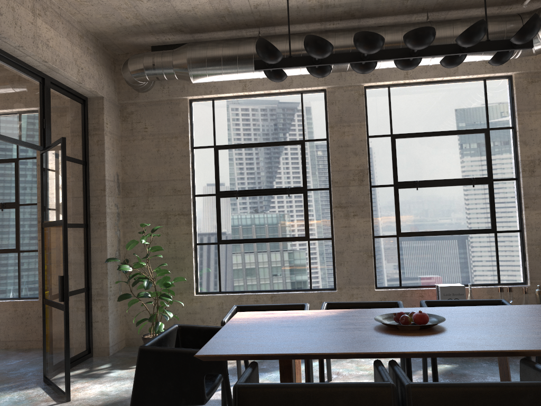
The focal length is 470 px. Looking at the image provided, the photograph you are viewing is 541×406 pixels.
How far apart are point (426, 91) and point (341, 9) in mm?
1525

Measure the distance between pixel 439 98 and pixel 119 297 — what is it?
14.9 feet

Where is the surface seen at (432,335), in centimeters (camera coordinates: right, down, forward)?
(93, 76, 268)

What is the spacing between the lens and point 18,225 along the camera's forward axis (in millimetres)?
6295

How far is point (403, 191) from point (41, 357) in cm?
482

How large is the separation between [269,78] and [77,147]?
3125 millimetres

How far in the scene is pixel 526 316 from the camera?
3096 millimetres

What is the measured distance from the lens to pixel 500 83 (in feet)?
18.8

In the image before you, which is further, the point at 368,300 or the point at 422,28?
the point at 368,300

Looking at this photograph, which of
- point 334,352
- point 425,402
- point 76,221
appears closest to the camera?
point 425,402

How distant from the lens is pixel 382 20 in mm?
5497

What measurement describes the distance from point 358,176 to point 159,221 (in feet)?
8.49

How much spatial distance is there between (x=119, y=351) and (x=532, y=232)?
517 cm

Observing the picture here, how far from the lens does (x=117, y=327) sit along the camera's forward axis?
227 inches

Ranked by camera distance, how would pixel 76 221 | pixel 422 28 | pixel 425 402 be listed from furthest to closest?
1. pixel 76 221
2. pixel 422 28
3. pixel 425 402

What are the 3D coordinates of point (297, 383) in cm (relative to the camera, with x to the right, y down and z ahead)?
(12, 78, 202)

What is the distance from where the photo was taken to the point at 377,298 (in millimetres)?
5673

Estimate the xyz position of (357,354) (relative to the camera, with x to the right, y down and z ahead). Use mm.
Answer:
(444, 774, 2396)

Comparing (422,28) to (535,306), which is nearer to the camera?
(422,28)

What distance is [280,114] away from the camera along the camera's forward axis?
6.00 m

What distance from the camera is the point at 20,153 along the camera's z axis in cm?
636

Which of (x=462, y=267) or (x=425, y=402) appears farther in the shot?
(x=462, y=267)

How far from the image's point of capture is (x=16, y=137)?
4.40 m
